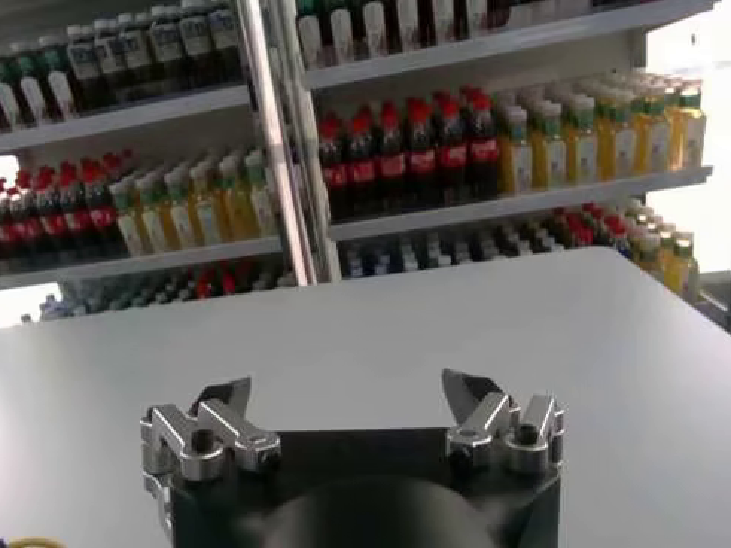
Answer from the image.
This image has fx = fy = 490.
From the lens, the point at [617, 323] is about 0.497 meters away.
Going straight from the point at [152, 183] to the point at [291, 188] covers 0.399 meters.
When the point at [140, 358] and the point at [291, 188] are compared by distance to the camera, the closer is the point at [140, 358].
